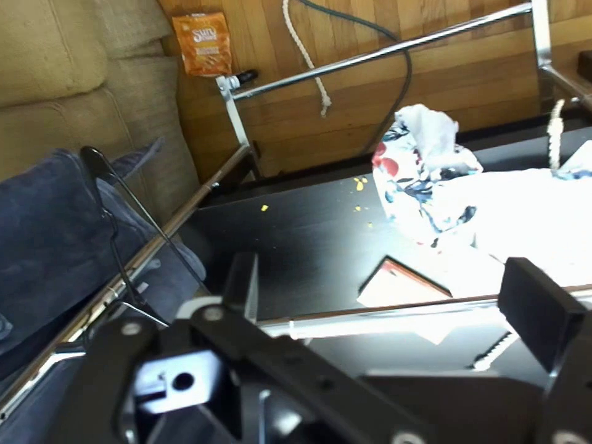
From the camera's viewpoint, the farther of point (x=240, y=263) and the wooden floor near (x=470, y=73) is the wooden floor near (x=470, y=73).
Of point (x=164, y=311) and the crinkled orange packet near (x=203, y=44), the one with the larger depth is the crinkled orange packet near (x=203, y=44).
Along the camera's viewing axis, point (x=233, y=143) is 51 inches out.
